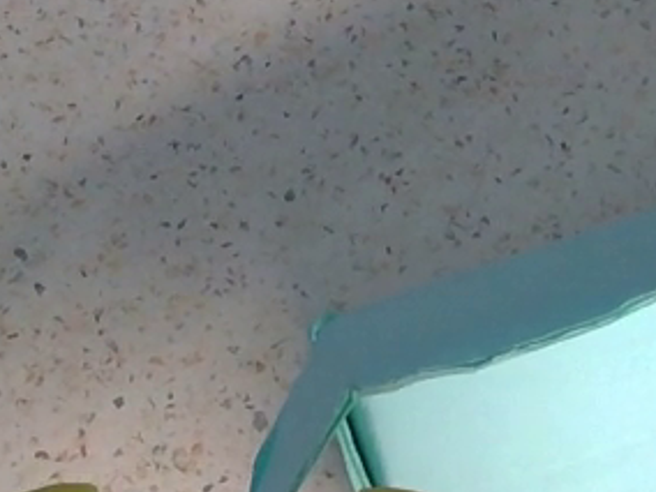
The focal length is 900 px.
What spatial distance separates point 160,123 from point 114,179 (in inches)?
0.84

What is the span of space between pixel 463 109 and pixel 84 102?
0.366ft

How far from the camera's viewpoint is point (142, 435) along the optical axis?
24.3 cm

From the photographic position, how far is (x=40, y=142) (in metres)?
0.261

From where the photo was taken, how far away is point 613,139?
25.8 cm

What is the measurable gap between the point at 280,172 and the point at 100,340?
7.0cm

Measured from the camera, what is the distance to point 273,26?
0.879 ft

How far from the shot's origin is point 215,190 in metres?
0.257

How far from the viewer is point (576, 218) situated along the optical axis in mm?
254

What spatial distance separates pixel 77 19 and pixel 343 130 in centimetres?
9.0

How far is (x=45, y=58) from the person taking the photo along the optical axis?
0.267m

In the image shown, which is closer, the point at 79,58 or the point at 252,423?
the point at 252,423

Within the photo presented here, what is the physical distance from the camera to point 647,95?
0.261 meters

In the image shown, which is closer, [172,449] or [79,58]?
[172,449]

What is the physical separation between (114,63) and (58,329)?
82 millimetres

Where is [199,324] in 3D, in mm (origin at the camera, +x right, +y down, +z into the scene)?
(-36, 22, 249)

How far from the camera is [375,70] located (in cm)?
26.4

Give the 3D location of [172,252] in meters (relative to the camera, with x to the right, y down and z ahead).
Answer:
(-0.045, 0.002, 0.253)

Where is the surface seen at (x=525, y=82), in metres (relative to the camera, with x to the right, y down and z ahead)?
(0.055, -0.047, 0.263)

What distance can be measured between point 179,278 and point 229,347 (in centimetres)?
2.4
